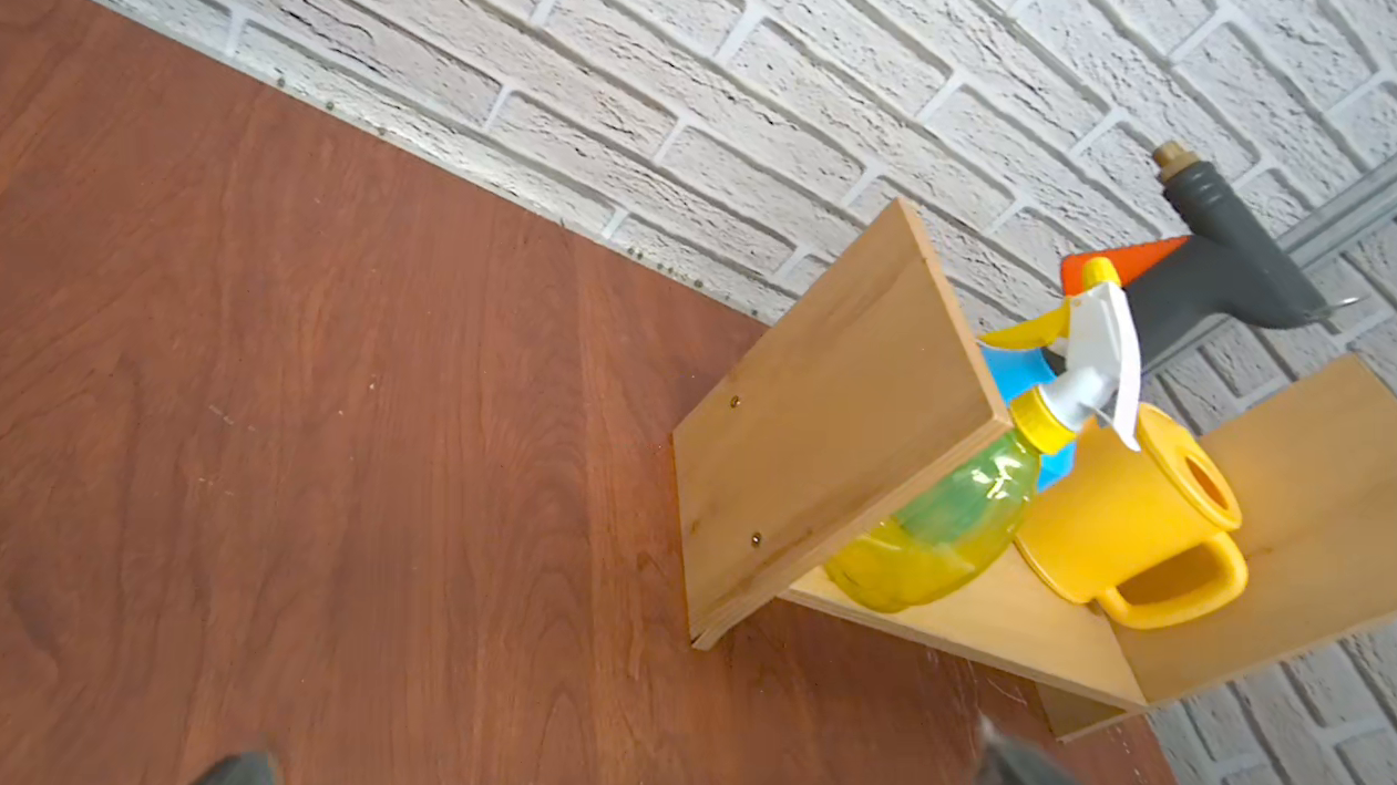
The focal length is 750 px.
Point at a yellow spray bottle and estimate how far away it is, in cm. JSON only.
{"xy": [918, 557], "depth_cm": 39.0}
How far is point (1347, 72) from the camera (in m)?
0.619
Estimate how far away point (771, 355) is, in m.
0.464
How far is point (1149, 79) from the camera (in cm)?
61.1
